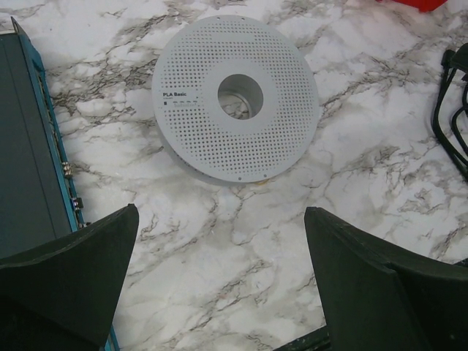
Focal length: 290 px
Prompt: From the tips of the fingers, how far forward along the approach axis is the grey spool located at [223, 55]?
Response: 24.0 centimeters.

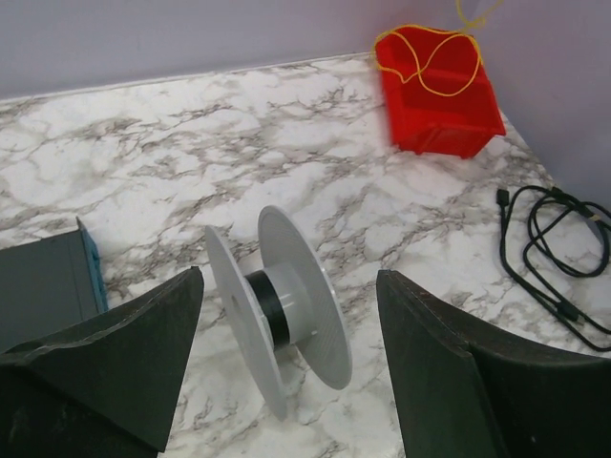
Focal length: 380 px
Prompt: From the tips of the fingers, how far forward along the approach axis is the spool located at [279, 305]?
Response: 8.8 centimeters.

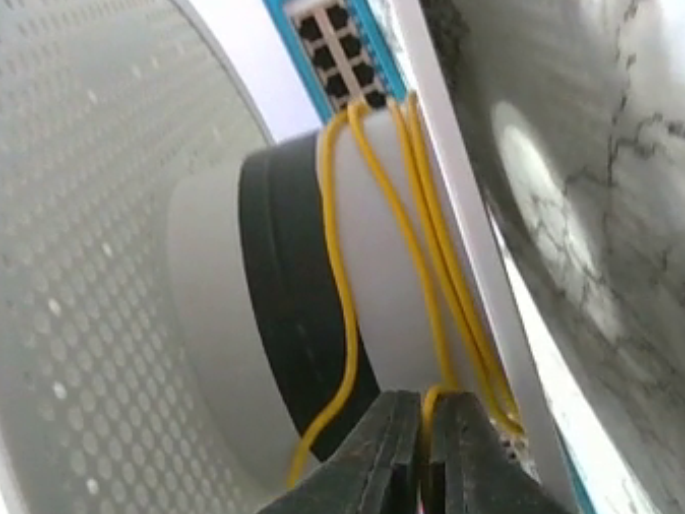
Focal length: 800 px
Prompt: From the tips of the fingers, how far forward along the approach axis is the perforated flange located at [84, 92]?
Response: 4.9 centimeters.

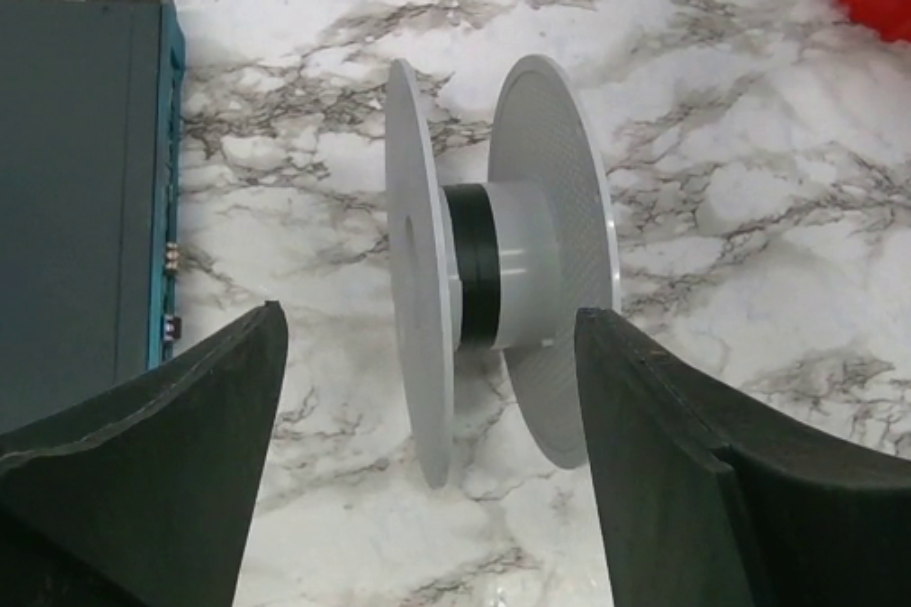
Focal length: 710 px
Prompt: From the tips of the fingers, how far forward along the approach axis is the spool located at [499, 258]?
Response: 11.0 centimeters.

